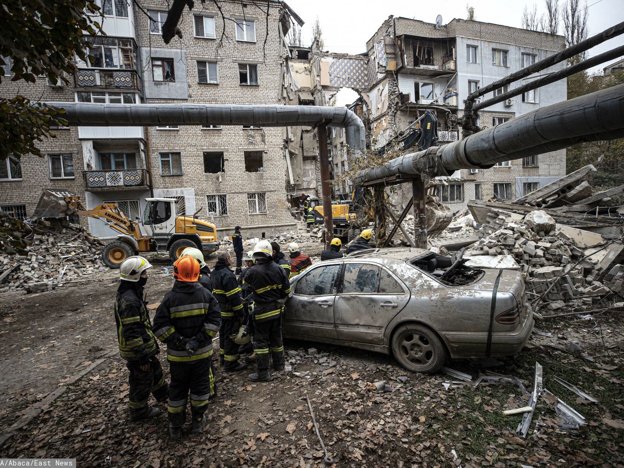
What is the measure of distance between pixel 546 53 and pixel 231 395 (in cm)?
3956

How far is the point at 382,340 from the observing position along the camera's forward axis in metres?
4.17

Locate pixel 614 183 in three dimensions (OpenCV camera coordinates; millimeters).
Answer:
(21666, -3612, 22354)

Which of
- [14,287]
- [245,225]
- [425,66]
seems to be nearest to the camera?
[14,287]

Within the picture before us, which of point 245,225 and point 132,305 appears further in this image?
point 245,225

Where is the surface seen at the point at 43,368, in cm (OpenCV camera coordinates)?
(-437, 220, 503)

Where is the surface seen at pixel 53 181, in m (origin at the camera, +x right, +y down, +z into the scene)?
(-16.47, -3.33, 19.65)

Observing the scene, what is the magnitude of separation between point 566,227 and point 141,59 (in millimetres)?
25346

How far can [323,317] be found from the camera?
15.2ft

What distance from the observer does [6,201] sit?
755 inches

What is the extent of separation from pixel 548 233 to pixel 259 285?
310 inches

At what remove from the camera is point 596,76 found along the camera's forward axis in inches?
1212

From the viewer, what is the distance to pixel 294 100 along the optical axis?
27334 millimetres

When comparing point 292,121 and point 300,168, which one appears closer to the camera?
point 292,121

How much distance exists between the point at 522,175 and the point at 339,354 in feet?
104

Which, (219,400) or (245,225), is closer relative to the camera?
(219,400)

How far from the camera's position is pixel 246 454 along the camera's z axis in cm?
295

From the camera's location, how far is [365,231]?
739cm

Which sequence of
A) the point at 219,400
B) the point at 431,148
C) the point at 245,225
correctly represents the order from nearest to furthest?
the point at 219,400
the point at 431,148
the point at 245,225

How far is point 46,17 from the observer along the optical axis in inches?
94.2

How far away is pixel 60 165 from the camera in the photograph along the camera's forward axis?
65.5ft

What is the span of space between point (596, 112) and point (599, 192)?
1041 centimetres

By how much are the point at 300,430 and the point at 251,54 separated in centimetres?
2462
